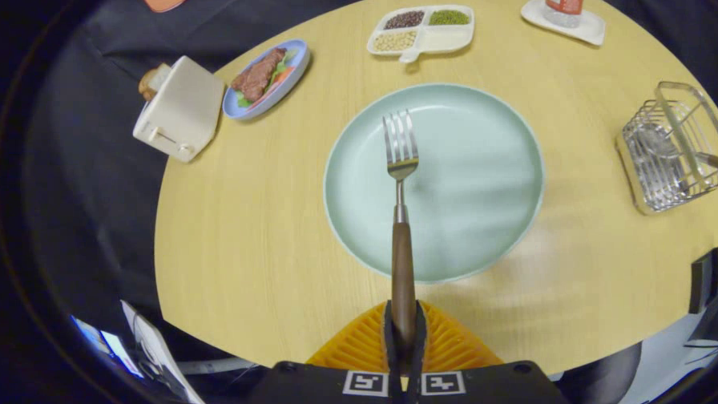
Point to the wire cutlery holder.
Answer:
(667, 148)

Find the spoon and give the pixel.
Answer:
(702,159)

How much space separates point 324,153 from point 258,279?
199 mm

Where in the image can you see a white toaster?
(179,108)

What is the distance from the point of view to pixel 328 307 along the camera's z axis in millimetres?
246

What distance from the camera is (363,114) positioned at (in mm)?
263

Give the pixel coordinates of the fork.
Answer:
[401,195]

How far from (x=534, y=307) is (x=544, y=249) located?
5.9 centimetres

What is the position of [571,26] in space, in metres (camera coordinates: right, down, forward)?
(0.304, -0.315, 0.192)

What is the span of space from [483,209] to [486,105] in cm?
11.9

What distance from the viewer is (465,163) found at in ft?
0.73

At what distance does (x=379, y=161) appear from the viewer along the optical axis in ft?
0.86

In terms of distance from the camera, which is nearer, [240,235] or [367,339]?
[367,339]

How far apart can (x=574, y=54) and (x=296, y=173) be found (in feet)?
1.38

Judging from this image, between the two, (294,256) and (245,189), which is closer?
(294,256)

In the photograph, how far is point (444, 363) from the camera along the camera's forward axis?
7.7cm

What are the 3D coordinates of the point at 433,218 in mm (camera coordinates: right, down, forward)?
(65, 17, 221)

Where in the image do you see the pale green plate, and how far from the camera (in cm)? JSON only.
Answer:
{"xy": [486, 167], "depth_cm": 21.0}

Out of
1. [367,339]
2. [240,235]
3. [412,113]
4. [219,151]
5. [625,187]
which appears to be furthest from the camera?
[219,151]

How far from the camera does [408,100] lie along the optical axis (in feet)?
0.83

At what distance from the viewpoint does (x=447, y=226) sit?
213mm

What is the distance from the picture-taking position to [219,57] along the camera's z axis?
617 mm
